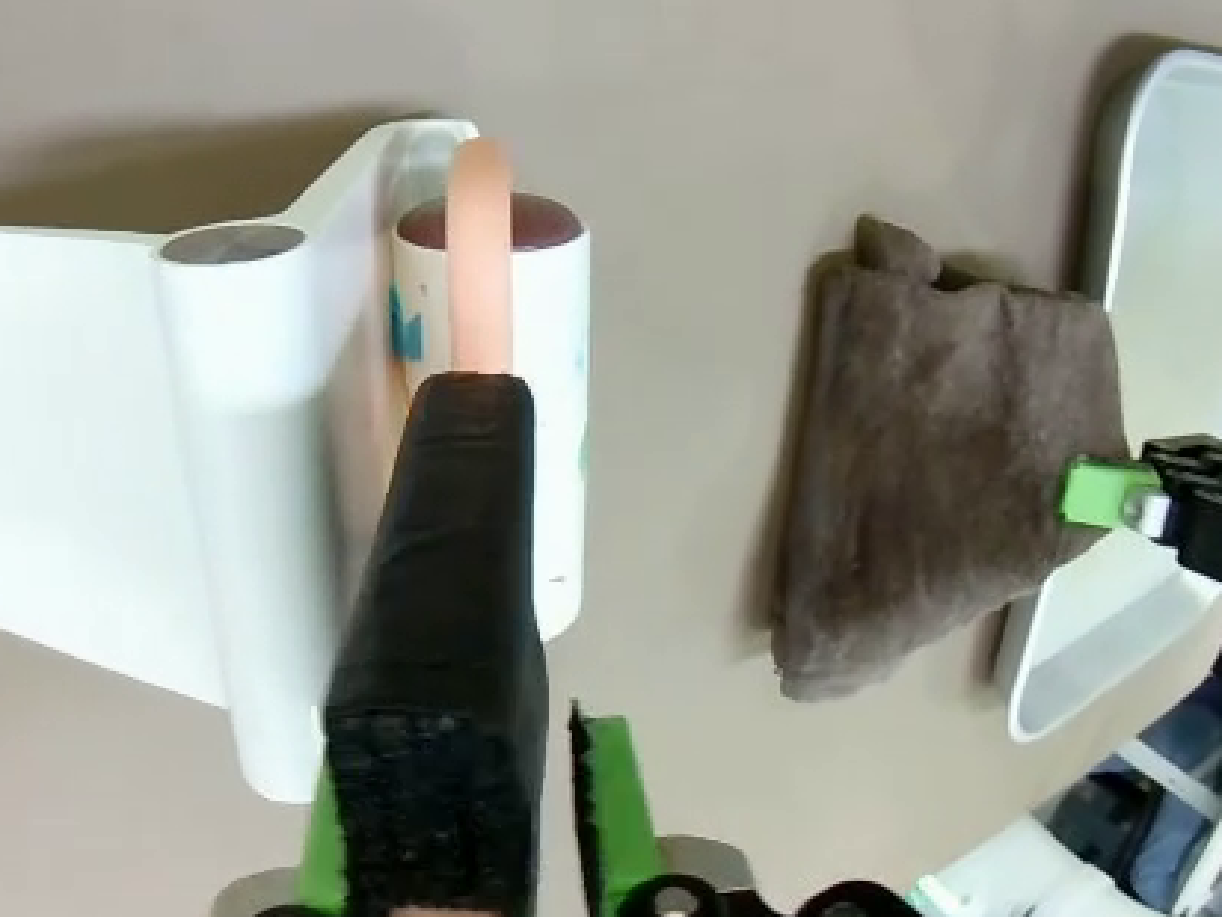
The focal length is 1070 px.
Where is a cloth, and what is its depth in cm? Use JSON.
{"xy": [959, 396], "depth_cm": 34.7}
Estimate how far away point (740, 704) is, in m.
0.421
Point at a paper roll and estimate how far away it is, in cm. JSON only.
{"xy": [247, 351], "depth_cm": 15.8}
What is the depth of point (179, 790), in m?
0.305
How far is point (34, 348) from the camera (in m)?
0.196
